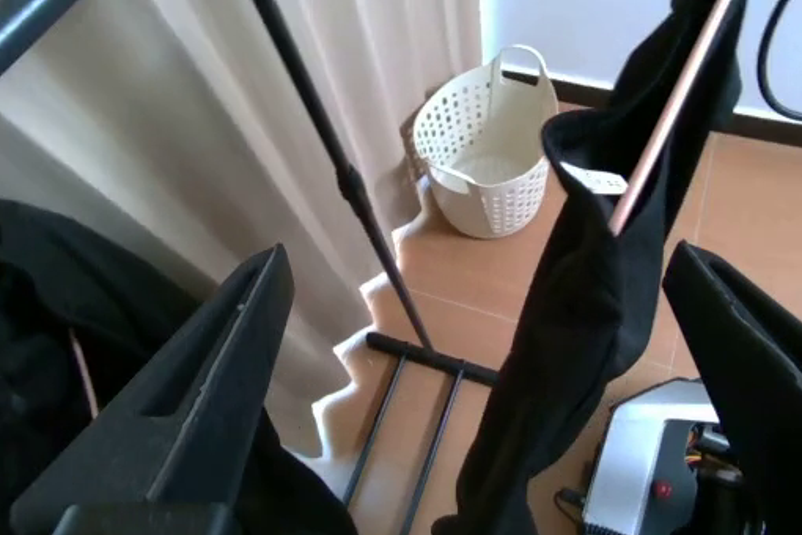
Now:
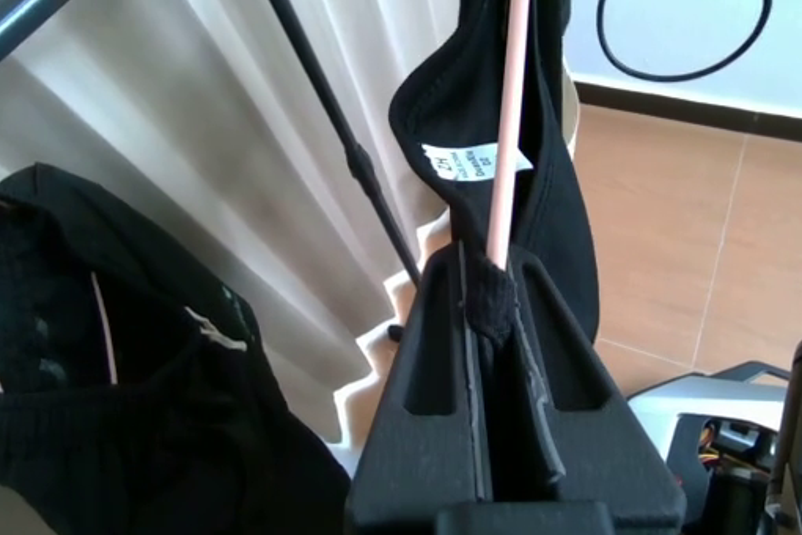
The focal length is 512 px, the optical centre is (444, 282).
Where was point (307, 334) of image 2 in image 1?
[286, 350]
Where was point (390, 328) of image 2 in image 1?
[369, 335]
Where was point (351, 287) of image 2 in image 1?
[329, 297]
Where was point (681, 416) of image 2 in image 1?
[668, 422]
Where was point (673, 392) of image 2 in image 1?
[660, 398]
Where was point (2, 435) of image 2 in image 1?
out of view
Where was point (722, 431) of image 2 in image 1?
[705, 434]
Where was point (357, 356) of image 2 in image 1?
[335, 366]
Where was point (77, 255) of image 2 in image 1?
[53, 313]
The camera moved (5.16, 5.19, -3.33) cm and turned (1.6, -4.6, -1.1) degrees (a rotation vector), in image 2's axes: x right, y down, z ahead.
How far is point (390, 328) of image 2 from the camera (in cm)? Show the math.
Match in image 1: (369, 335)
Lens distortion: small
Corrected for the turn = (369, 335) rotated by (-1.6, 4.6, 1.1) degrees = (409, 348)
Shift in y = 348 - 328 = 20 px
Pixels from centre = 348 - 282 = 66 px
Depth = (focal length · move down - pixels from centre · move ahead) / shift = (512 · 5.19 - 66 · (-3.33)) / 20 = (2657.28 - (-219.78)) / 20 = 2877.06 / 20 = 143.9 cm
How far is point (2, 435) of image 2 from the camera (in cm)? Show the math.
Match in image 1: out of view, so can't triangulate
Depth ≈ 30.1 cm
